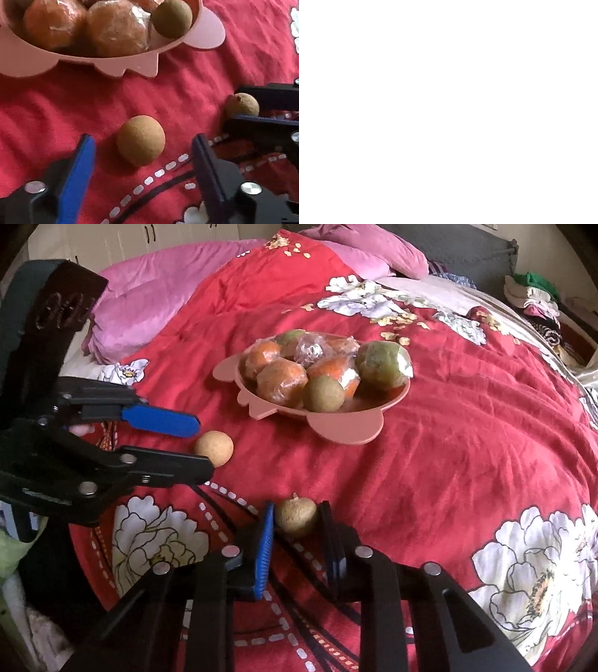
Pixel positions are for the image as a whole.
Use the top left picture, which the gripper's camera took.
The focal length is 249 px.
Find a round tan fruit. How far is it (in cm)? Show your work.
Pixel: (141, 140)
Endpoints: (123, 158), (158, 122)
Span in pixels = √((158 - 123)² + (158 - 122)²) = 50 px
Physical span ≈ 2.7 cm
Distance from the camera = focal length × physical span / span in pixels = 249 × 2.7 / 50 = 13.4 cm
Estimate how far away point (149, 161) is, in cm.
12.4
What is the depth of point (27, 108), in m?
0.13
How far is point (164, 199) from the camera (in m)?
0.12
